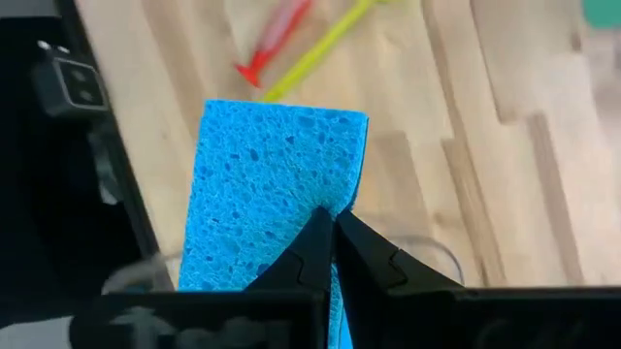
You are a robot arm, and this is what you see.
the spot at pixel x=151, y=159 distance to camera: 32.3 cm
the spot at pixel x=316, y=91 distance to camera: 30.6 cm
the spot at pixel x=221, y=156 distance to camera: 12.0 cm
